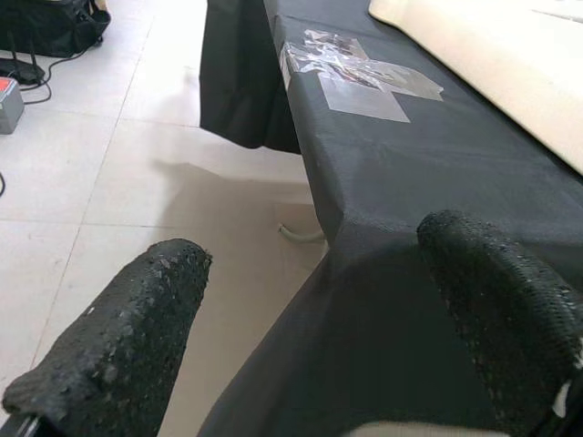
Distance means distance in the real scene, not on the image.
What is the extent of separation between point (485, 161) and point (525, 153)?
4.9 cm

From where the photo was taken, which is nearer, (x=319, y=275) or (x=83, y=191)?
(x=319, y=275)

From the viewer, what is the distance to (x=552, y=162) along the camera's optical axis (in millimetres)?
256

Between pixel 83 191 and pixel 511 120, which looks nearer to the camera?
pixel 511 120

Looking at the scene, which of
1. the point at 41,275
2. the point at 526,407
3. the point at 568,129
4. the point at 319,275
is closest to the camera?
the point at 526,407

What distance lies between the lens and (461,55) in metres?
0.333

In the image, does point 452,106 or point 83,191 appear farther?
point 83,191

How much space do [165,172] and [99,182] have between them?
0.187 metres

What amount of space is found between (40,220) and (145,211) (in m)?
0.248

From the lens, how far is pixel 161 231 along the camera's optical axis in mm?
974

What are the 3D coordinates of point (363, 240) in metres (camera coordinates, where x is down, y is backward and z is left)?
(0.009, -0.153, -0.028)

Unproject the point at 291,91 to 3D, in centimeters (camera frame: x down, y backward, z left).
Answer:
(-9.2, -26.4, 0.3)

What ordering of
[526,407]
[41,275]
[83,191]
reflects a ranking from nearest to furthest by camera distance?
[526,407], [41,275], [83,191]

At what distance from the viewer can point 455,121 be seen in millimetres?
268

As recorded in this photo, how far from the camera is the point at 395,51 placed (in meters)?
0.360

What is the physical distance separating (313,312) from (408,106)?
0.581 ft

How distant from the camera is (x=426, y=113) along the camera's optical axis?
0.267 meters

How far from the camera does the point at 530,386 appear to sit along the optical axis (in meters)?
0.062

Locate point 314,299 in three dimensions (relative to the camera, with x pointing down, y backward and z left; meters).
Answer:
(0.036, -0.164, -0.008)

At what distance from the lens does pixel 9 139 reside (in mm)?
1090

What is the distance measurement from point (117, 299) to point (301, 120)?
7.32 inches

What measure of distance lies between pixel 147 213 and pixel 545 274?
41.10 inches

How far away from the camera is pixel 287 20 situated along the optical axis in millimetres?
351
